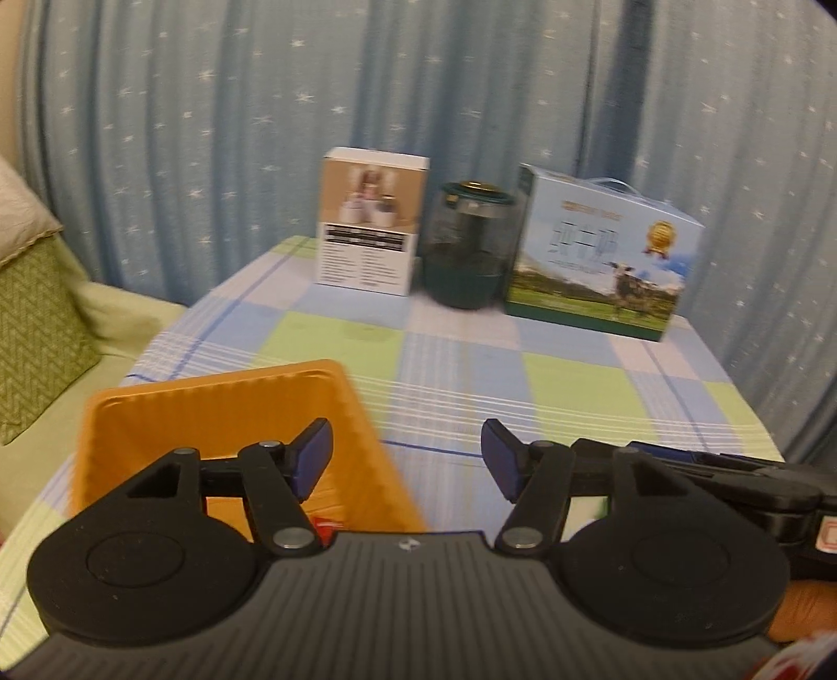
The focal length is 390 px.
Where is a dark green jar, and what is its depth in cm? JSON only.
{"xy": [469, 246], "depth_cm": 49.6}
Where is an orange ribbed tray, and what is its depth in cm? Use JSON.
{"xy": [219, 414], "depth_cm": 27.5}
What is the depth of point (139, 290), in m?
0.909
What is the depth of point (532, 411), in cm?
38.1
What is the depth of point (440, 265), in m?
0.520
